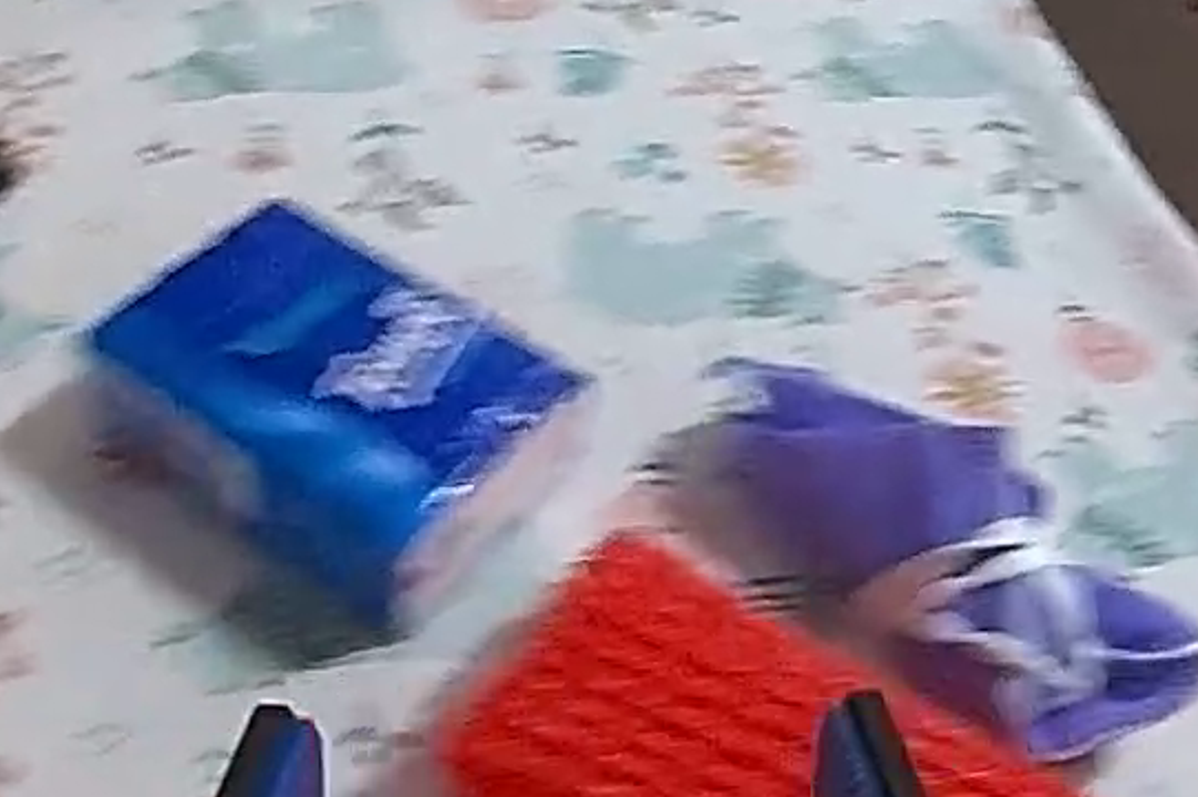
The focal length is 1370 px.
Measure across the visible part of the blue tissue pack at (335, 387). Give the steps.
Physical size: about 5.4 cm
Opposite edges: (239, 531), (411, 276)
Size in pixels = sqrt((411 - 239)^2 + (531 - 276)^2) = 308 px
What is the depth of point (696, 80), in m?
0.35
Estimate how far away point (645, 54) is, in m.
0.36
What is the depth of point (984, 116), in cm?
36.7
